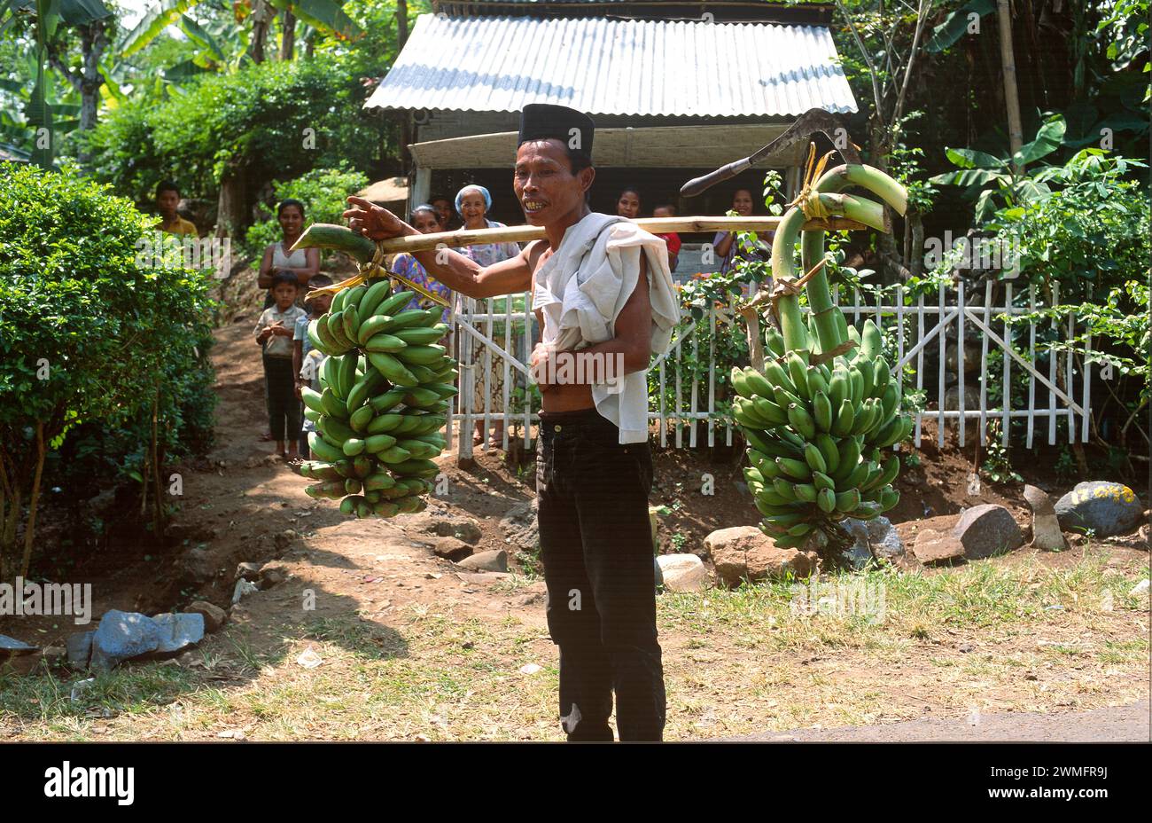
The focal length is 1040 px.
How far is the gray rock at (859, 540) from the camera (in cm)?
641.8
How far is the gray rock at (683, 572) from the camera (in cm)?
635.2
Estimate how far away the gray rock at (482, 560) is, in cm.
649.2
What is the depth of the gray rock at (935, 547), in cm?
655.5
